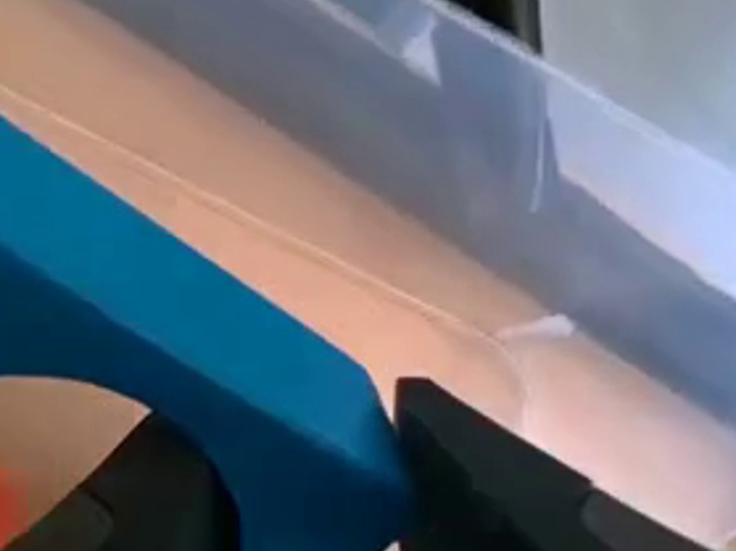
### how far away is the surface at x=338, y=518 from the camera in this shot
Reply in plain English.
The z-distance from the camera to the surface at x=338, y=518 is 92 mm.

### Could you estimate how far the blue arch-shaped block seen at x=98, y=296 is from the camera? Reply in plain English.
Seen from the camera, the blue arch-shaped block seen at x=98, y=296 lies at a depth of 81 mm.

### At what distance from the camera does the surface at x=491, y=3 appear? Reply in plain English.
From the lens, the surface at x=491, y=3 is about 182 mm away.

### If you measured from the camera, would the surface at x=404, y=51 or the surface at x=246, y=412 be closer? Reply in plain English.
Looking at the surface at x=404, y=51 and the surface at x=246, y=412, the camera sits closer to the surface at x=246, y=412.

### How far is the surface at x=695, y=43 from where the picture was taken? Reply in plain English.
The surface at x=695, y=43 is at a depth of 1515 mm.

